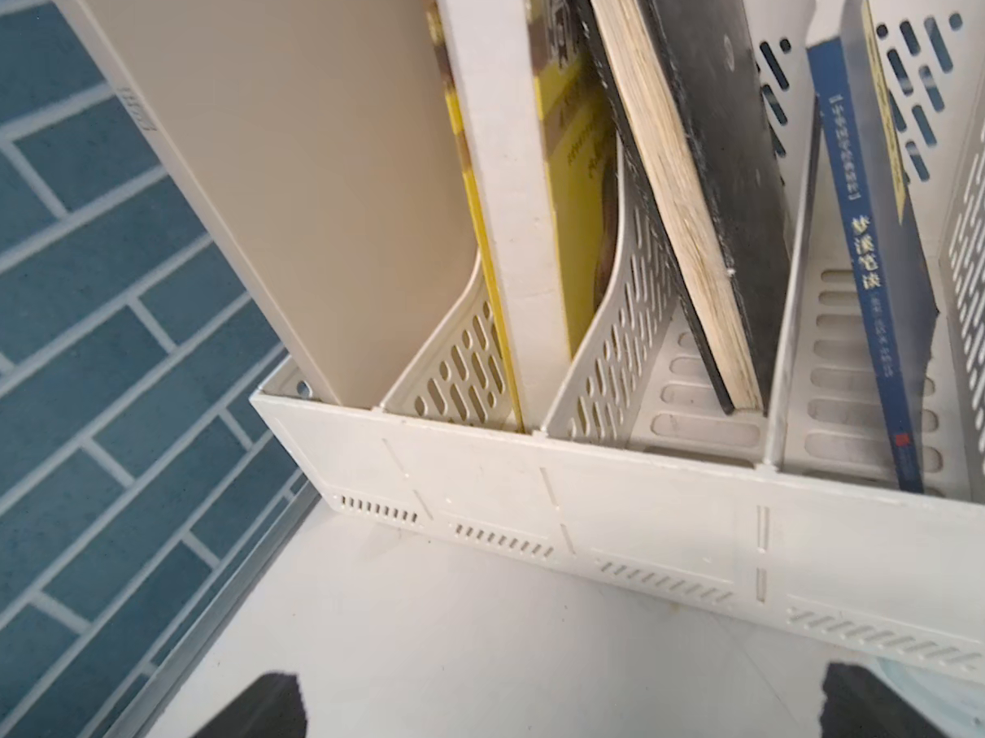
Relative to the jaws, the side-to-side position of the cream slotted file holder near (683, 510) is 44 mm right.
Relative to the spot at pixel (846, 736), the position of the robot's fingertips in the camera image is higher.
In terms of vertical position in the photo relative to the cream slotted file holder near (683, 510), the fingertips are further down.
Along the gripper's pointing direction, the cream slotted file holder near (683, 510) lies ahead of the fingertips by 89 mm.
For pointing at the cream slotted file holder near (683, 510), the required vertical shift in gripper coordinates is down.
